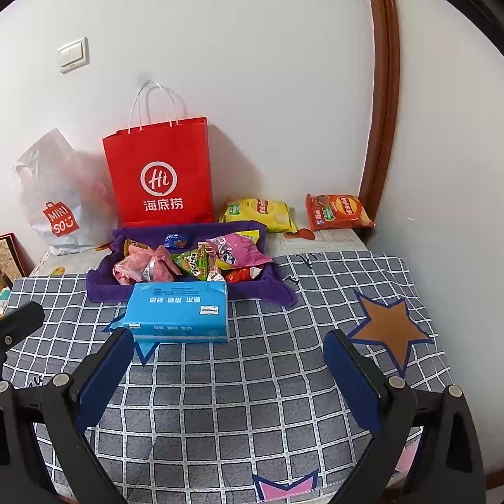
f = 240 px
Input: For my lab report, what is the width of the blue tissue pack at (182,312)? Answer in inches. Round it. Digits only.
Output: 4
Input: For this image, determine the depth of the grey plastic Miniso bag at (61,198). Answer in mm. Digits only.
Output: 436
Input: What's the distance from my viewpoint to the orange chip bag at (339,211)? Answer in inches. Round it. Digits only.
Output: 23
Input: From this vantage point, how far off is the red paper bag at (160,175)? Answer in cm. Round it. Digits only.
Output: 48
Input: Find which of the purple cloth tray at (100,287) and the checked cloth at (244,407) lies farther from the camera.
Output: purple cloth tray
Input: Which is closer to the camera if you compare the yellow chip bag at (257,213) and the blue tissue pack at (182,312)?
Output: blue tissue pack
